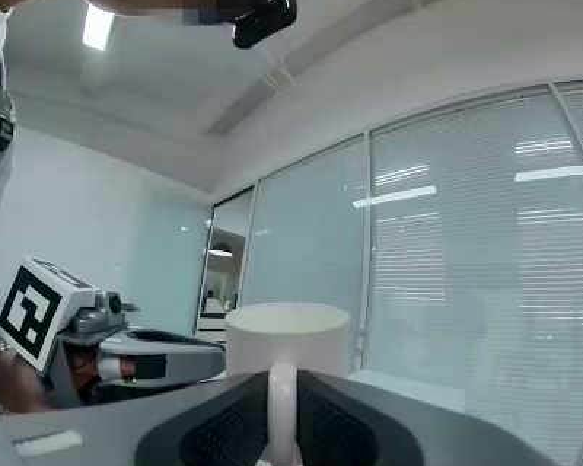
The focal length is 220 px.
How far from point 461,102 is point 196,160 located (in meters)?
3.37

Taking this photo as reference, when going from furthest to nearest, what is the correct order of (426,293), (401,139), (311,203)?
(311,203)
(401,139)
(426,293)

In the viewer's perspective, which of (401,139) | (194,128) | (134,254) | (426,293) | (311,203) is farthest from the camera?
(194,128)

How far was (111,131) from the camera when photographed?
248.4 centimetres

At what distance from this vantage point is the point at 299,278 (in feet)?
5.70

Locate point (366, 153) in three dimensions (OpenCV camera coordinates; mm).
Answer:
(559, -608, 1603)

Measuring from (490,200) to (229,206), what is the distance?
2.91m

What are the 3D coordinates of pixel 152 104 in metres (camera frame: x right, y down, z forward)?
(-2.108, -2.054, 2.906)

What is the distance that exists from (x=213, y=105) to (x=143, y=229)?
2.05 m

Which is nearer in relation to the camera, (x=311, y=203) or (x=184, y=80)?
(x=311, y=203)

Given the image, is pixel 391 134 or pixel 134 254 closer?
pixel 391 134

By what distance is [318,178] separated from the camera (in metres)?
1.89

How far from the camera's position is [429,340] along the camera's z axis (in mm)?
975

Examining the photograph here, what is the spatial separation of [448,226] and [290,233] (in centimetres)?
122.9

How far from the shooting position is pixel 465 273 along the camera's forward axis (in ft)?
3.11

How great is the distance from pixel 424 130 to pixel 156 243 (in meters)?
3.12

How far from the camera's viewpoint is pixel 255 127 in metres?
2.96

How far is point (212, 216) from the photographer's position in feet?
10.81

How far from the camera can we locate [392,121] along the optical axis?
1477 millimetres

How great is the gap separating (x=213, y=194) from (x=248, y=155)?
91.6 centimetres

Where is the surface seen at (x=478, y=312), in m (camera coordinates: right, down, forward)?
(0.933, 0.359, 0.844)

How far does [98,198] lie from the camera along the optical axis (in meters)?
2.26

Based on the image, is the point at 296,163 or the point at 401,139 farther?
the point at 296,163
